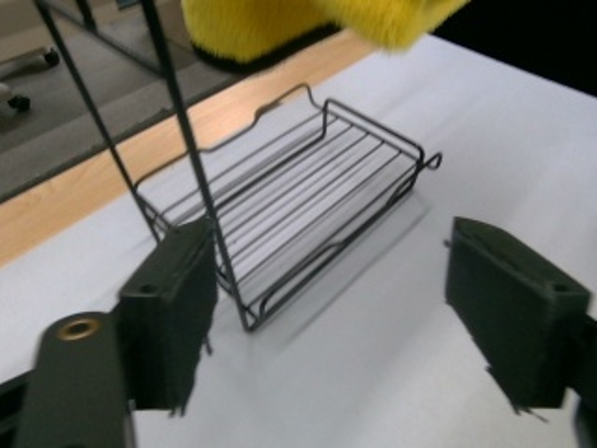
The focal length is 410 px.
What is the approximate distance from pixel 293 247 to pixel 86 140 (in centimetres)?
134.8

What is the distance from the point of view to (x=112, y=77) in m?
1.668

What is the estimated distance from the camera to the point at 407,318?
283mm

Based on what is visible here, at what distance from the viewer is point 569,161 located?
38.6cm

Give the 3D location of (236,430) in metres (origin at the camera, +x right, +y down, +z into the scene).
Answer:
(-0.037, 0.121, 0.237)

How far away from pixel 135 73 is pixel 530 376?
1.885m

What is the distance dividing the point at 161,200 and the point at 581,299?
0.338m

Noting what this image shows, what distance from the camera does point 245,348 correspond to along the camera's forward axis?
0.269m

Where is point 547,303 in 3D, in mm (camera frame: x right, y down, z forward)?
(42, 13, 69)

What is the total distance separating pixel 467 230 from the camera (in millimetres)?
93

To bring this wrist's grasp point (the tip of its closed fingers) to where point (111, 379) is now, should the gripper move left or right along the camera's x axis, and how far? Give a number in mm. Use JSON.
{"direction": "left", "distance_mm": 33}

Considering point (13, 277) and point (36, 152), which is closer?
point (13, 277)

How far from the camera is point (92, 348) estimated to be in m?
0.061

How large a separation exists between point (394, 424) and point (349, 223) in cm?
15.7

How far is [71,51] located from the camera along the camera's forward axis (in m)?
1.799

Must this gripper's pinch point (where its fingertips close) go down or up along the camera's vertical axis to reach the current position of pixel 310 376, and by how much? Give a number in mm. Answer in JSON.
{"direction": "down", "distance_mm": 89}

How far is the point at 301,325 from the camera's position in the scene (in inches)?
11.00

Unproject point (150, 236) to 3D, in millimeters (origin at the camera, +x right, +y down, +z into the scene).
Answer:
(-122, 10, 331)

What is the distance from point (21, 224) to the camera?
36.4 cm

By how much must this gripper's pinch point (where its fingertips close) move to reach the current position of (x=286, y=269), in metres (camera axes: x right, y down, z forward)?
(-0.017, 0.027, 0.197)

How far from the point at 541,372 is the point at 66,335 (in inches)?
3.19

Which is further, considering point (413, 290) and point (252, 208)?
point (252, 208)

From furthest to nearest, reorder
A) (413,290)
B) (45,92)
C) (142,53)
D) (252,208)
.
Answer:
(142,53) > (45,92) > (252,208) > (413,290)

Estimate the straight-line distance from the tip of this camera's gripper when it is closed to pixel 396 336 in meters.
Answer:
0.184

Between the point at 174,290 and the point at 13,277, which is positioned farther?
the point at 13,277

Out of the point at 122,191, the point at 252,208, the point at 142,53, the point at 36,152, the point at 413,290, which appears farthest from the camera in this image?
the point at 142,53

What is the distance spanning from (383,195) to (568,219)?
0.153 metres
